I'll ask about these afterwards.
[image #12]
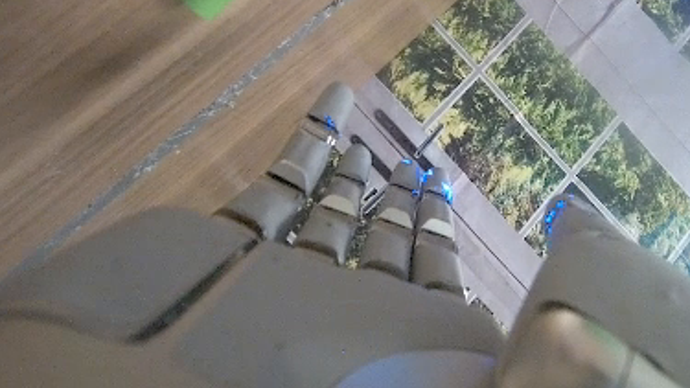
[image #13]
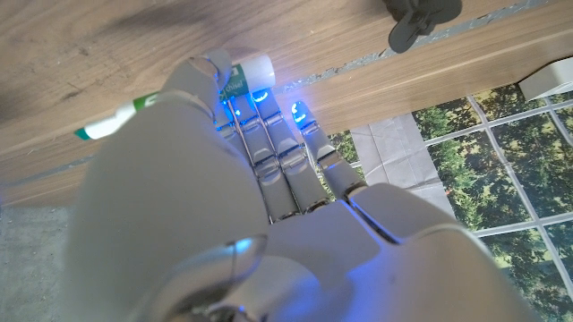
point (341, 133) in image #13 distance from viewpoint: 52.2 cm
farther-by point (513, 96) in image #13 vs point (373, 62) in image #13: 17.0 cm
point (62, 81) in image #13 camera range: 20.0 cm
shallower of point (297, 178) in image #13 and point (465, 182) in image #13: point (297, 178) in image #13
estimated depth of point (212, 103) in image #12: 29.0 cm
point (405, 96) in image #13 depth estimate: 39.4 cm
